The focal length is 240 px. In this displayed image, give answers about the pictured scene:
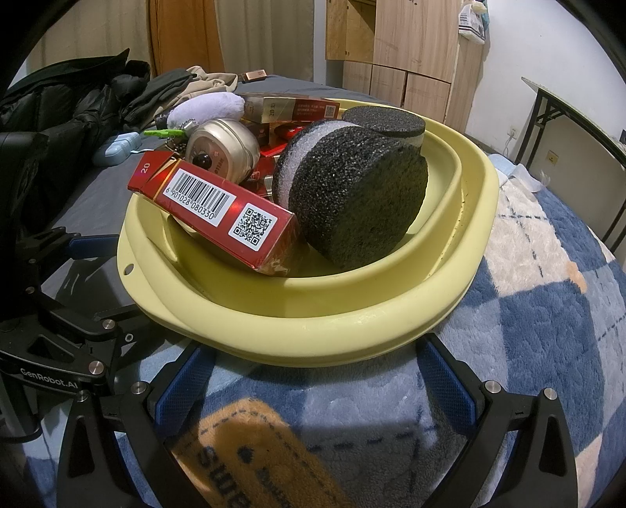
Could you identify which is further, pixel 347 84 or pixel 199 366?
pixel 347 84

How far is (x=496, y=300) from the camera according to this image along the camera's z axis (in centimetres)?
11.5

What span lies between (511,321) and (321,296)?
117 millimetres

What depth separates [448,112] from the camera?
3.866 ft

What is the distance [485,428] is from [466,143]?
0.657 ft

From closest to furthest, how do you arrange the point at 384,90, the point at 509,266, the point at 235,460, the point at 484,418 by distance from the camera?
the point at 484,418 → the point at 235,460 → the point at 509,266 → the point at 384,90

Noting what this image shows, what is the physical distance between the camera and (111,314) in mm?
86

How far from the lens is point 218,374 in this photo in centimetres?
10.2

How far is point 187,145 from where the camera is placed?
121mm

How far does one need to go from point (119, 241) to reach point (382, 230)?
15.2 centimetres

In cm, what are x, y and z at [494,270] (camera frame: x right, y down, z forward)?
(11.6, 0.0, 12.6)

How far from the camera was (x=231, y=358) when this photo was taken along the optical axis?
10.7 cm

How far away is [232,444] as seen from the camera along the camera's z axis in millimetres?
83

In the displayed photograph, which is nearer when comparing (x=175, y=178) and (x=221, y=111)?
(x=175, y=178)

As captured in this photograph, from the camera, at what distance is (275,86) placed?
40.2cm

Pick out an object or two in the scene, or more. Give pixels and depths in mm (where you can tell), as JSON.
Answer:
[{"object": "basin", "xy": [313, 324], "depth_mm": 76}, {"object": "blue checked blanket", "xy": [548, 332]}]

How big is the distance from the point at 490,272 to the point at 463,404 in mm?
98

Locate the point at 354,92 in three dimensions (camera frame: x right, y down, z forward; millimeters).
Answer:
(72, -337, 359)
